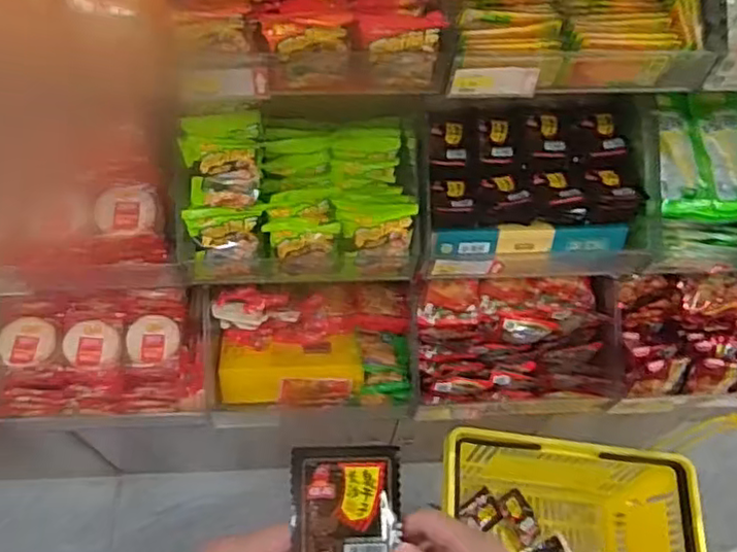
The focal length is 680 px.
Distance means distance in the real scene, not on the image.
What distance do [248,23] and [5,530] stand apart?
1.345 meters

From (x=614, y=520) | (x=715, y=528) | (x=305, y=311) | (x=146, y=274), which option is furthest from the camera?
(x=715, y=528)

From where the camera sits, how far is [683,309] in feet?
3.396

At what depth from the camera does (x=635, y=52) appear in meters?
0.757

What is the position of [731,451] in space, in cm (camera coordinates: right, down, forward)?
(83.3, 40.7, 154.6)

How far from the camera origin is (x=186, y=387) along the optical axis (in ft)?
3.130

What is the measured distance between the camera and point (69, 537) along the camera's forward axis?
4.836ft

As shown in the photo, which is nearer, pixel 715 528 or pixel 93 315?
pixel 93 315

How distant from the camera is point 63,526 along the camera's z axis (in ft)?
4.875

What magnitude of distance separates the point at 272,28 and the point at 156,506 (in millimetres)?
1195

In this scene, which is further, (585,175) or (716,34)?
(585,175)

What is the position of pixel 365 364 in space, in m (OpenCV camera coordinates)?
(-0.005, 0.135, 1.014)

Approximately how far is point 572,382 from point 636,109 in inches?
15.39

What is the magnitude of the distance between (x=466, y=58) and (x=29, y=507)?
55.07 inches

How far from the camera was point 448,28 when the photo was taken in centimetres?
74.5

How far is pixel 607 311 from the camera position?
1000 mm

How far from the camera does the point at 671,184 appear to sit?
3.023 feet

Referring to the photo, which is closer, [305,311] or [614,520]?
[305,311]

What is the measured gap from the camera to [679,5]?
2.566 ft

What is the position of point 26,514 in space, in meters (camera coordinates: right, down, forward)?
(-0.792, 0.553, 1.501)

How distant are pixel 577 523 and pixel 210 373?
0.746 m

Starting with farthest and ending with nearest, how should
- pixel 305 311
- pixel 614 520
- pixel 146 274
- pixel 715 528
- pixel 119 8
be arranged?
pixel 715 528
pixel 614 520
pixel 305 311
pixel 146 274
pixel 119 8

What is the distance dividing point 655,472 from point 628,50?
74.5 cm
